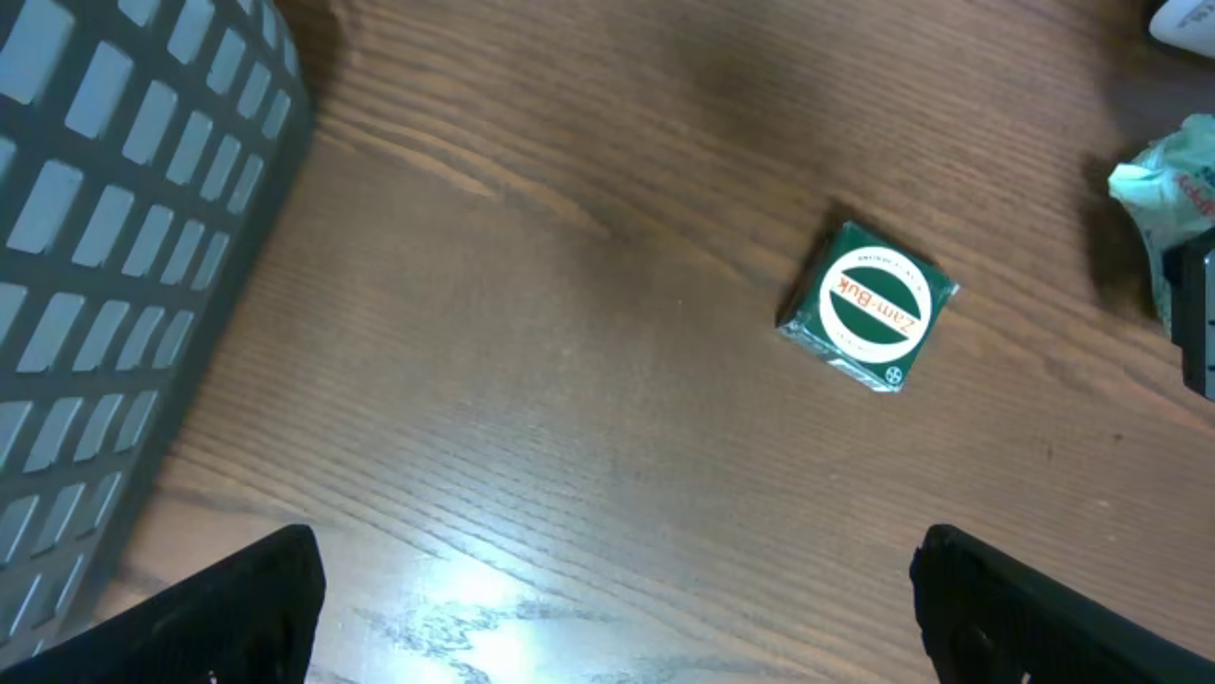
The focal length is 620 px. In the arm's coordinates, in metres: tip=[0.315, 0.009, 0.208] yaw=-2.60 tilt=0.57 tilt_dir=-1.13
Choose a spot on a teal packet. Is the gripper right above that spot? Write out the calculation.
Teal packet: pixel (1162, 187)
Going straight down, the gripper lands at: (582, 456)
Gap right in the image ≈ 0.274 m
Gap up in the image ≈ 0.130 m
Image right, in the arm's axes = (cos(yaw), sin(yaw)) = (cos(-2.60), sin(-2.60)) = (-0.857, -0.516)
Image up, in the arm's axes = (-sin(yaw), cos(yaw)) = (0.516, -0.857)
Move = gap right × image right + gap up × image up = 0.274 × (-0.857, -0.516) + 0.130 × (0.516, -0.857) = (-0.168, -0.253) m
Target = tip + move = (0.315, 0.009) + (-0.168, -0.253) = (0.147, -0.244) m
Distance to move = √((-0.168)² + (-0.253)²) = 0.304 m
Lined up (within 0.02 m)? 0.304 ≥ 0.02, so no
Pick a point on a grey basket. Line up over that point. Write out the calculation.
Grey basket: pixel (158, 120)
Going straight down, the gripper lands at: (582, 456)
Gap right in the image ≈ -0.141 m
Gap up in the image ≈ 0.115 m
Image right, in the arm's axes = (cos(yaw), sin(yaw)) = (cos(-2.60), sin(-2.60)) = (-0.857, -0.516)
Image up, in the arm's axes = (-sin(yaw), cos(yaw)) = (0.516, -0.857)
Move = gap right × image right + gap up × image up = -0.141 × (-0.857, -0.516) + 0.115 × (0.516, -0.857) = (0.180, -0.026) m
Target = tip + move = (0.315, 0.009) + (0.180, -0.026) = (0.495, -0.017) m
Distance to move = √(0.180² + (-0.026)²) = 0.182 m
Lined up to begin with (within 0.02 m)? 0.182 ≥ 0.02, so no
